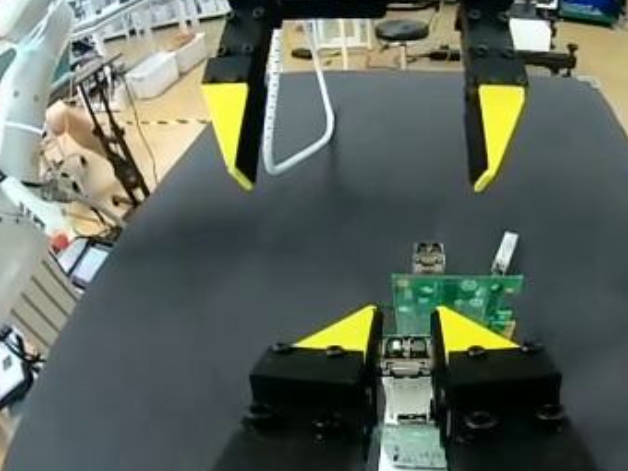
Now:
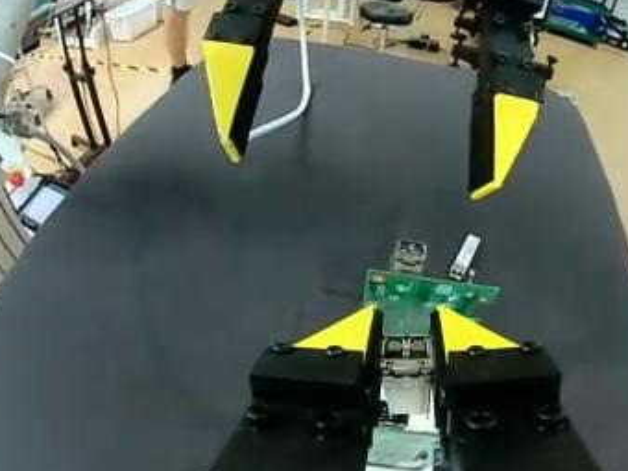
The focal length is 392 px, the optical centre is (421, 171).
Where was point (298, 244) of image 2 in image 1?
[336, 265]
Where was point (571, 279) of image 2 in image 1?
[612, 261]
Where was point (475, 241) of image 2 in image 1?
[513, 237]
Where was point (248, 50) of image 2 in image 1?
[242, 88]
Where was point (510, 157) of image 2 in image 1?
[502, 144]
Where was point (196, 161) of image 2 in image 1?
[229, 201]
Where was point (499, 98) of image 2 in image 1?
[483, 90]
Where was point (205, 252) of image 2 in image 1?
[248, 284]
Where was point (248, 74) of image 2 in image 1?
[246, 110]
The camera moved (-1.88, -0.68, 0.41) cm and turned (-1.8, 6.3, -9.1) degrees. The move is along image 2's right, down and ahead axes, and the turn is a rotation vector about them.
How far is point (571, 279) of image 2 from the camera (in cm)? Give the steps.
Match in image 1: (612, 261)
Lens distortion: too large to triangulate
Estimated depth ≈ 37.5 cm
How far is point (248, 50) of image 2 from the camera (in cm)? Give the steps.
Match in image 1: (242, 88)
Lens distortion: too large to triangulate
Estimated depth ≈ 12.1 cm
